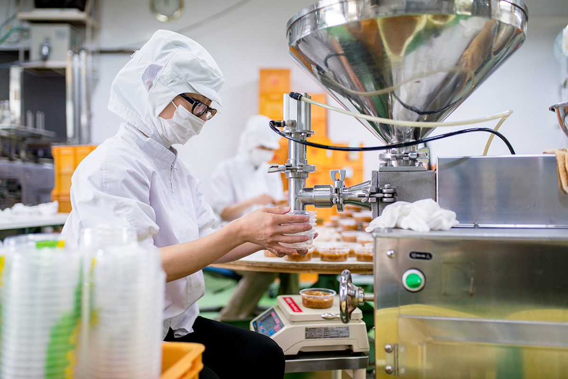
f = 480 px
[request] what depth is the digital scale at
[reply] Roughly 135 cm.
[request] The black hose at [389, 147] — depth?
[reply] The camera is 110 cm from the black hose at [389, 147].
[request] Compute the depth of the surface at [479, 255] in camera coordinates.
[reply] Close to 87 cm.
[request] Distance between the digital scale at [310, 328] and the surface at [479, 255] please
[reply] Estimated: 62 cm.
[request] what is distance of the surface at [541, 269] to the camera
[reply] Maybe 86 cm.
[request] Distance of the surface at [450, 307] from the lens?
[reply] Somewhere near 87 cm.
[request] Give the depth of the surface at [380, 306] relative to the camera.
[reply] About 89 cm.
